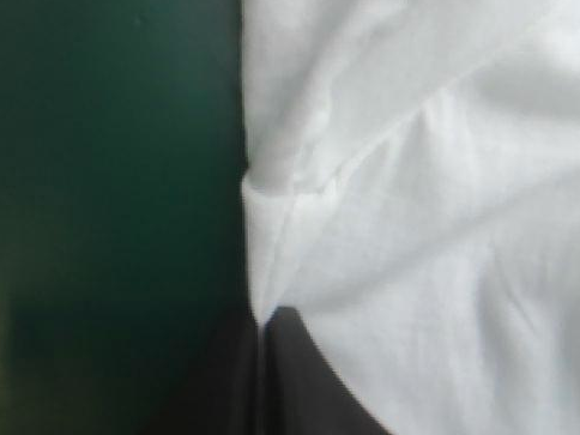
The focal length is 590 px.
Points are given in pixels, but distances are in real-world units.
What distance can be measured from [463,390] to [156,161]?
0.08 m

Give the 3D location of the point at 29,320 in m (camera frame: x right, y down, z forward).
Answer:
(-0.052, 0.021, 0.118)

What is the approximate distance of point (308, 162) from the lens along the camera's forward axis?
0.12 meters

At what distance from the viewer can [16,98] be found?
0.369ft

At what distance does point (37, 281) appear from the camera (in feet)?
0.39

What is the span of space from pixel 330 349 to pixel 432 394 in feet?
0.08

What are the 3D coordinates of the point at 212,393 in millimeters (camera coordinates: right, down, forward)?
(-11, 25, 84)

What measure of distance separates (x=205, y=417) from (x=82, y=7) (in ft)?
0.26

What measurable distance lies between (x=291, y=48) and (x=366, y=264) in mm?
46

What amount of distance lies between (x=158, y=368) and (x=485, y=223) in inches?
2.93

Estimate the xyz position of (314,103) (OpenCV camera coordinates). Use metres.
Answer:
(0.005, -0.023, 0.117)

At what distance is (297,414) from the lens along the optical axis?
8.0 centimetres

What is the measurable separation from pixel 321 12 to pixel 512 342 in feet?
0.26

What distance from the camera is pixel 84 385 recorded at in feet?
0.40

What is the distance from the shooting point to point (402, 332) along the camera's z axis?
12.5 cm

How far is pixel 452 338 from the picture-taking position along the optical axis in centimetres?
12.8

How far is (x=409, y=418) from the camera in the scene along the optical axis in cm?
12.7

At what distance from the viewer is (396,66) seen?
11.9cm
